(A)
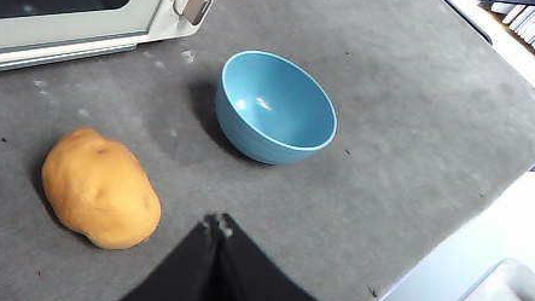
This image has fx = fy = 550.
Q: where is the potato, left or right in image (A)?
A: left
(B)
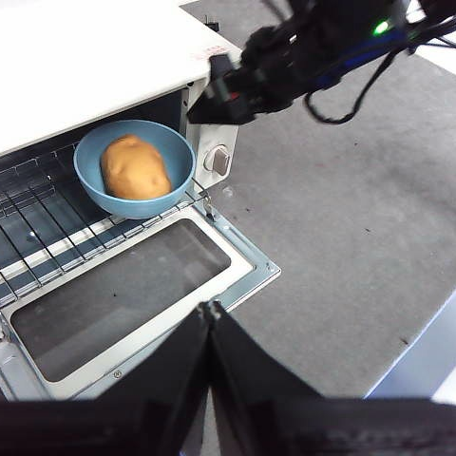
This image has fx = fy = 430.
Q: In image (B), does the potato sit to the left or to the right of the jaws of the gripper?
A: left
